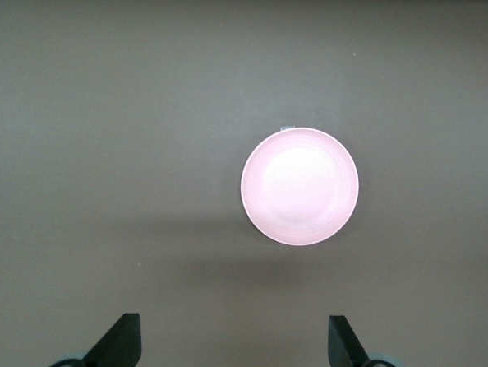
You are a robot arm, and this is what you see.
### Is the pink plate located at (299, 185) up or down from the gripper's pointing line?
up

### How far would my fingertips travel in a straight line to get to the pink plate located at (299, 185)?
16.0 inches

